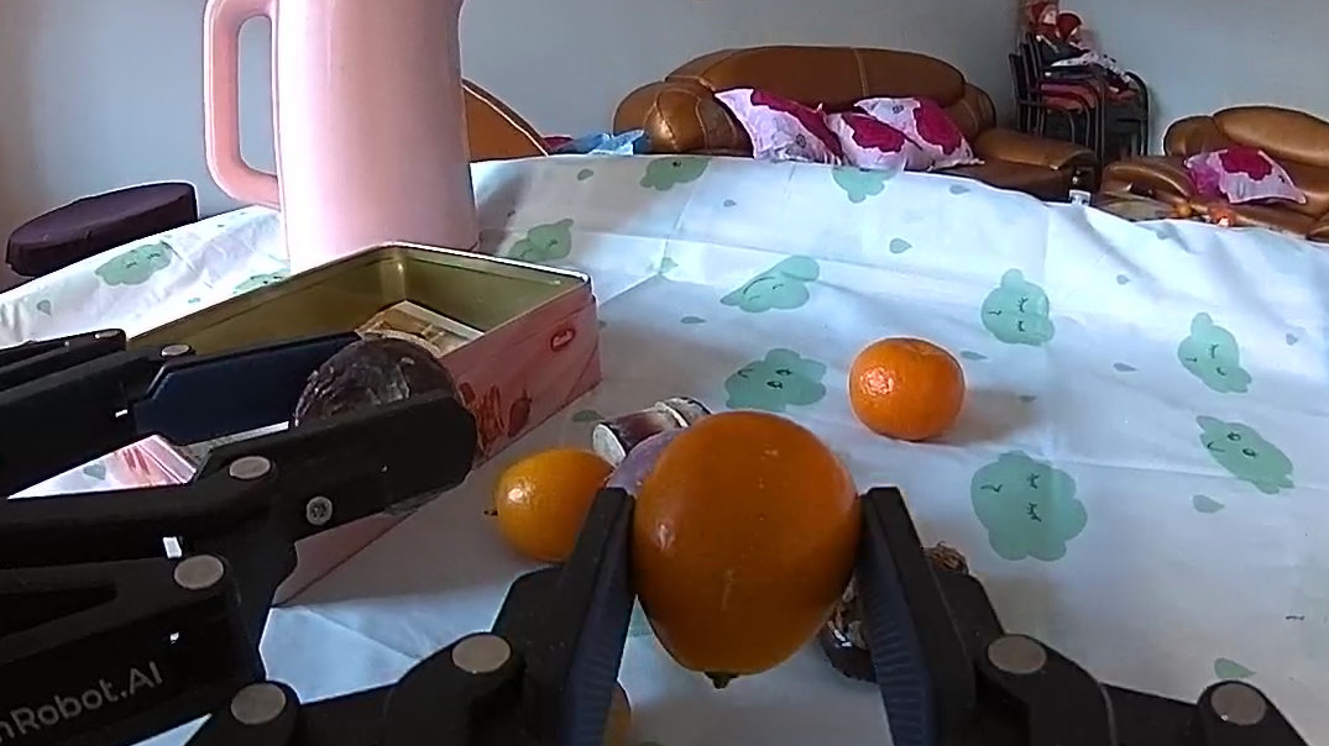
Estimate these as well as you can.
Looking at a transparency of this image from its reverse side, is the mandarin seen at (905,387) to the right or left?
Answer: left
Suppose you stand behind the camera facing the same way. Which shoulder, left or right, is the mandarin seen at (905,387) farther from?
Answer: left
